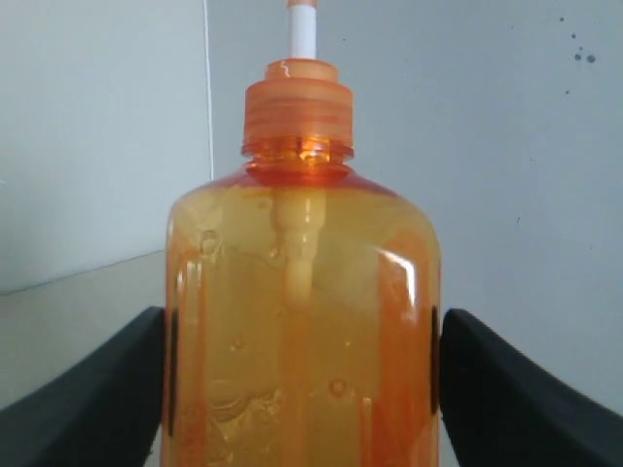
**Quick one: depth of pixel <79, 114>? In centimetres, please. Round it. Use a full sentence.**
Measured from the camera, pixel <79, 114> is 64 centimetres away.

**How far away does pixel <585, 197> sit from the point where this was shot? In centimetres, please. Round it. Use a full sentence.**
From where the picture was taken, pixel <585, 197> is about 39 centimetres away.

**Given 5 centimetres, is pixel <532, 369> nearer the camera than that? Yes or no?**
no

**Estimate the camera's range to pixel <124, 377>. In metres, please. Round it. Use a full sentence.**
The range from the camera to pixel <124, 377> is 0.08 metres.

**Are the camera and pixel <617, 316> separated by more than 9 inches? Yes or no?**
yes

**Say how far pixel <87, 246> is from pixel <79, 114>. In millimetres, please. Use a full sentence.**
The real-world distance between pixel <87, 246> and pixel <79, 114> is approximately 193 millimetres.

